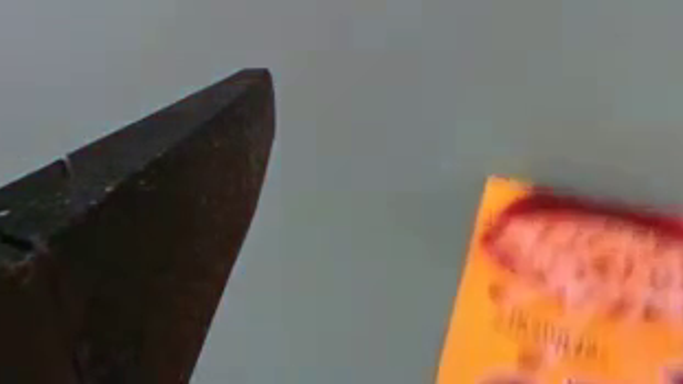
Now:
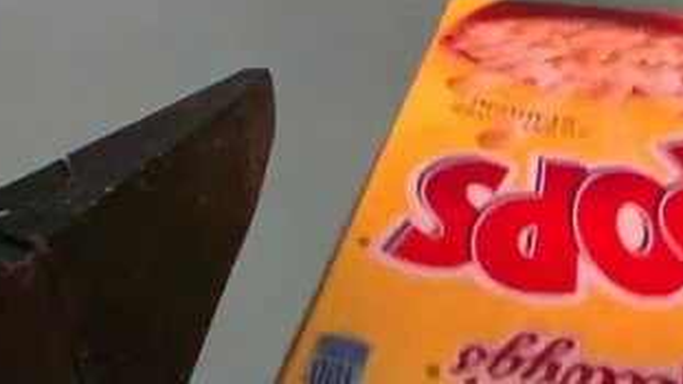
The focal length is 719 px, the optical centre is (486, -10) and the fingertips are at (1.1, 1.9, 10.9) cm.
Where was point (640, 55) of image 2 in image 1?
[651, 269]
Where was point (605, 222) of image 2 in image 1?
out of view
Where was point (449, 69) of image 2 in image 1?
[489, 275]
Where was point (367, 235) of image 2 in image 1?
out of view
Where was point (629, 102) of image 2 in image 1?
[642, 324]
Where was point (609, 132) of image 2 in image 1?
[626, 359]
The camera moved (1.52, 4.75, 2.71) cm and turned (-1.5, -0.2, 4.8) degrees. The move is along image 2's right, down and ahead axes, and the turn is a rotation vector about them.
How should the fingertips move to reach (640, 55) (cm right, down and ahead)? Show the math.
In image 1: (651, 269)
Lens distortion: small
With the camera's turn undone = (651, 269) rotated by (1.5, 0.2, -4.8) degrees = (674, 233)
Disparity in y = 233 - 55 = 178 px
Pixels from centre = 233 - (-10) = 243 px
Depth = (focal length · move down - pixels from centre · move ahead) / disparity = (719 · 4.75 - 243 · 2.71) / 178 = (3415.25 - 658.53) / 178 = 2756.72 / 178 = 15.5 cm
Right of the camera = (x - centre x) · depth / focal length = (640 - 486) · 15.5 / 719 = 3.3 cm
Down from the camera = (y - centre y) · depth / focal length = (55 - (-10)) · 15.5 / 719 = 1.4 cm
From the fingertips = (right, down, depth) - fingertips = (3.3, 1.4, 15.5) - (1.1, 1.9, 10.9) = (2.2, -0.5, 4.6) cm
Between the fingers? no
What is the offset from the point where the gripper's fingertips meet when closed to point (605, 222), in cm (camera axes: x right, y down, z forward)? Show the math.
In image 1: out of view, so can't triangulate
Estimated depth ≈ 10.7 cm
Right of the camera = (x - centre x) · depth / focal length = (605 - 486) · 10.7 / 719 = 1.8 cm
Down from the camera = (y - centre y) · depth / focal length = (222 - (-10)) · 10.7 / 719 = 3.5 cm
From the fingertips = (right, down, depth) - fingertips = (1.8, 3.5, 10.7) - (1.1, 1.9, 10.9) = (0.7, 1.6, -0.2) cm
Between the fingers? maybe
